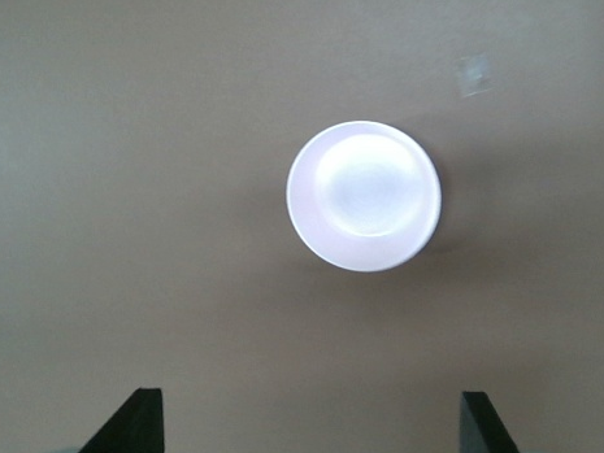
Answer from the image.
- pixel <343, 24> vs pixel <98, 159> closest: pixel <343, 24>
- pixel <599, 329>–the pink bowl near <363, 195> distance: 23 centimetres
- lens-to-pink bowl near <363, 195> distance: 43 centimetres
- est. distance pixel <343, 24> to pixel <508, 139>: 16 centimetres
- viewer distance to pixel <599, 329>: 41 centimetres
